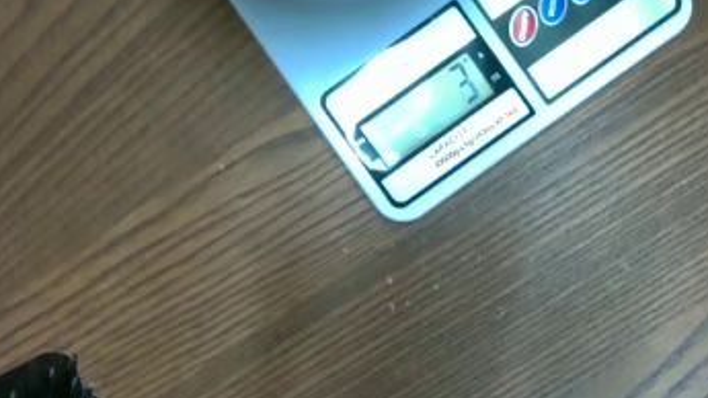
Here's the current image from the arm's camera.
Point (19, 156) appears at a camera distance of 30.9 centimetres.
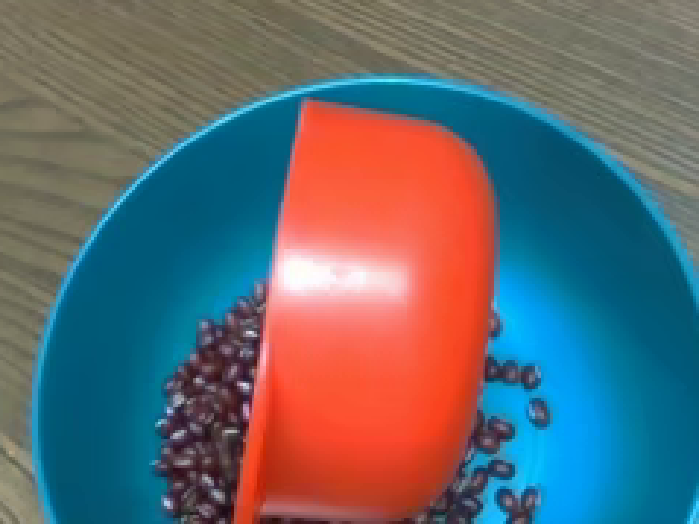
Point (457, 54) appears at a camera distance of 38.9 centimetres.
